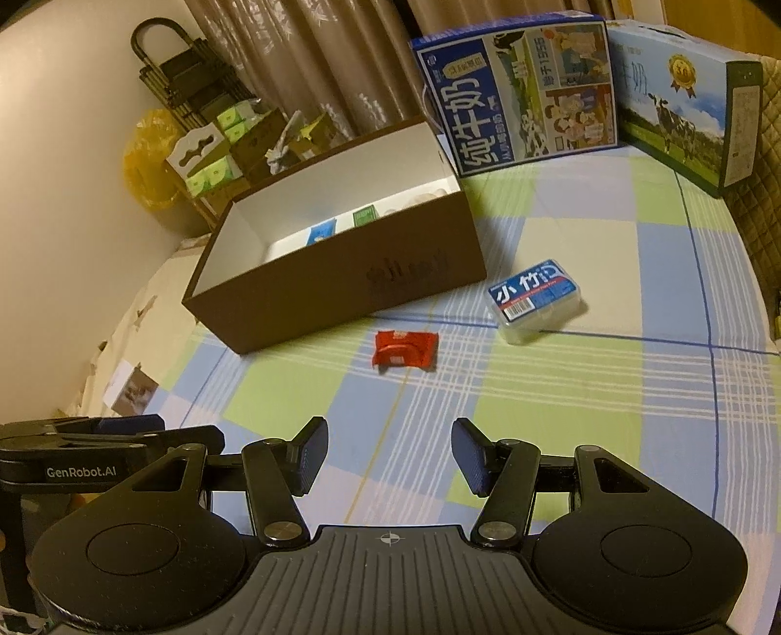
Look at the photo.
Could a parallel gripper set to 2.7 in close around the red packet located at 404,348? yep
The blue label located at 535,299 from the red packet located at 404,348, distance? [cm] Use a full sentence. From the blue label located at 535,299 to the red packet located at 404,348 it is 13.5 cm.
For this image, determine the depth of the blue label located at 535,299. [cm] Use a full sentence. In this image, the depth of the blue label located at 535,299 is roughly 31.9 cm.
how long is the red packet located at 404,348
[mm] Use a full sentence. The longest side of the red packet located at 404,348 is approximately 60 mm.
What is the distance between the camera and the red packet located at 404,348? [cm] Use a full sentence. Relative to the camera, the red packet located at 404,348 sits at a depth of 35.8 cm.
